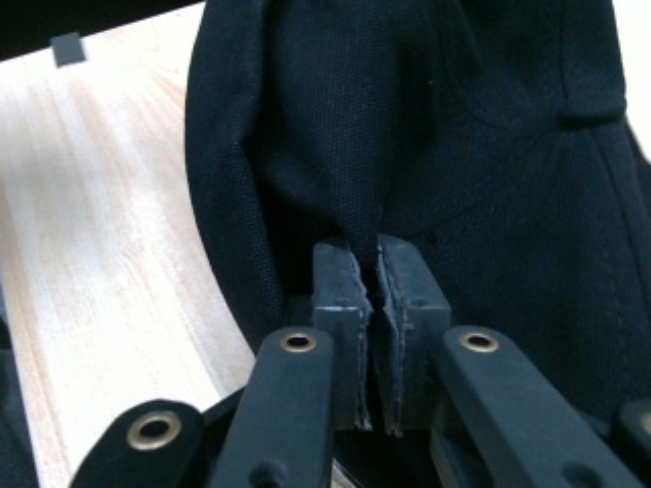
What's the distance from my viewpoint to pixel (82, 438)?

148mm

Work out how far pixel (568, 165) is from the camera's viewpoint.

182mm

distance camera pixel (114, 397)

156mm

Please tell me the depth of pixel (477, 179) as seen from the camera.

171mm

